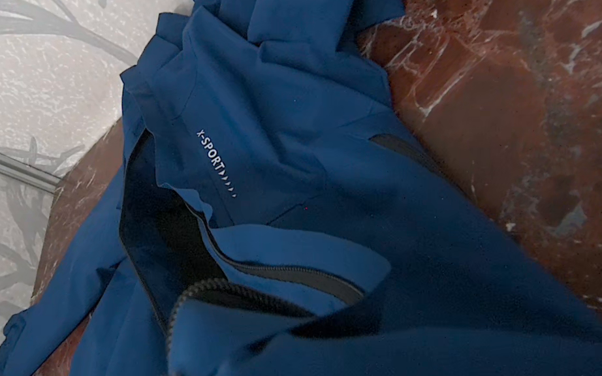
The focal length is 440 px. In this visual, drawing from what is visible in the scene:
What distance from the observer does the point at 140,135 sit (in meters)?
0.355

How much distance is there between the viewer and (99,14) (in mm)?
600

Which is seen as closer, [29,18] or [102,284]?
[102,284]

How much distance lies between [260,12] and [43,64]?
0.505 meters

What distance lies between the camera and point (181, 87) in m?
0.366

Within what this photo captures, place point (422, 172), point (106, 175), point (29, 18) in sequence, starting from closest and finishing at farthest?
point (422, 172)
point (29, 18)
point (106, 175)

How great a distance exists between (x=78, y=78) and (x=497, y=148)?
649mm

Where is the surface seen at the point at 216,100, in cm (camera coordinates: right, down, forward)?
(-6.9, -6.6, 34.5)

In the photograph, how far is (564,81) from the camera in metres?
0.284

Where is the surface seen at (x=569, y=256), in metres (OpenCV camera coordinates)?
(0.121, 0.028, 0.256)

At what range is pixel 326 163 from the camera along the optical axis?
0.298m

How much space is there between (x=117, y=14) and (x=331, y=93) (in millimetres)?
451

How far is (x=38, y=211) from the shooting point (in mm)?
859

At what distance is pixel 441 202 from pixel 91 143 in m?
0.765

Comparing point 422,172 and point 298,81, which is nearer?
point 422,172

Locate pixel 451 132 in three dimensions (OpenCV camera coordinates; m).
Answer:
(0.090, -0.035, 0.315)

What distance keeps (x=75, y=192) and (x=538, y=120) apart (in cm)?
71.5

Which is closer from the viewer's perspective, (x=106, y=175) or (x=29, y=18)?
(x=29, y=18)

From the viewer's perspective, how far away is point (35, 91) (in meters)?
0.694

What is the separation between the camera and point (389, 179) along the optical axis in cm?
27.0

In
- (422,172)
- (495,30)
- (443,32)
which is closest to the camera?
(422,172)

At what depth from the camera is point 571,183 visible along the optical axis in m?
0.266

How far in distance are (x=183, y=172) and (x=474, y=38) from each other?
214mm
